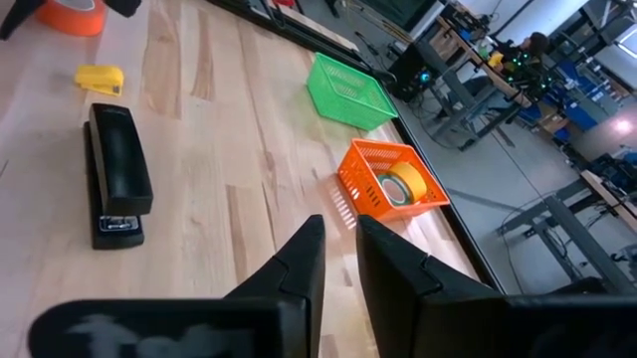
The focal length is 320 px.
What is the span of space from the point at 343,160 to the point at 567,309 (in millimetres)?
414

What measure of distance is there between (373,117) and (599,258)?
2.613m

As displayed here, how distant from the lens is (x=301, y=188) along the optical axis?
0.399 m

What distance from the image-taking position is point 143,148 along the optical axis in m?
0.304

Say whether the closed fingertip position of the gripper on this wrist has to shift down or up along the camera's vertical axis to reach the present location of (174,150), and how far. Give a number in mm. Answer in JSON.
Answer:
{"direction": "up", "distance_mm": 45}

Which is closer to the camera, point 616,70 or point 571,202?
point 571,202

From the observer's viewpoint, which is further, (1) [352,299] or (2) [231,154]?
(2) [231,154]

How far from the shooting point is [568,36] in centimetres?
412.3

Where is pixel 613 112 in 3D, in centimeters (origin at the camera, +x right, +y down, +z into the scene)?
(393.0, -85.7, 424.9)

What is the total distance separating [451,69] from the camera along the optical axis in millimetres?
3427

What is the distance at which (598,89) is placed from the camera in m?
4.277

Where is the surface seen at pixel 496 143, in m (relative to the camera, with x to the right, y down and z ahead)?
(2.604, -0.493, 4.685)

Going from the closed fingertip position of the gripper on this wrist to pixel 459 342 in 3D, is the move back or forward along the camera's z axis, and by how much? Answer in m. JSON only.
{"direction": "back", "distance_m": 0.063}

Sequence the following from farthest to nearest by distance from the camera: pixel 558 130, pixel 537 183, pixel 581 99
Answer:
pixel 558 130
pixel 581 99
pixel 537 183

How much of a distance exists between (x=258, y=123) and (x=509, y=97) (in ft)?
11.115

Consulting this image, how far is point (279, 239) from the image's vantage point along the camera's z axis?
32.9 cm

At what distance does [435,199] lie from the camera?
19.31 inches

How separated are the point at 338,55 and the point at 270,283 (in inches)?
28.99

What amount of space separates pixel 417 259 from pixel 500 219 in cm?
353.0

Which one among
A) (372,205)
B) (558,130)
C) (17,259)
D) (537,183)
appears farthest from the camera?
(558,130)

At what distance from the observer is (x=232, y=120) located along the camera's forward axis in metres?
0.404

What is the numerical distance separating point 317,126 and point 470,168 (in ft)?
11.266

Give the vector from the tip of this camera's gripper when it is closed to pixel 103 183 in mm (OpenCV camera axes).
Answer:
(-154, -15, 107)

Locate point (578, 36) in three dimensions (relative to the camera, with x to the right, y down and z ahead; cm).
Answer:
(332.1, -179.1, 406.7)

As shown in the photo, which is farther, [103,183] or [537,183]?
[537,183]

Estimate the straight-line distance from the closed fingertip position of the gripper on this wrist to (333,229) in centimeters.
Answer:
28.1

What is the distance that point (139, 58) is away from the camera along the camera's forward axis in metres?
0.378
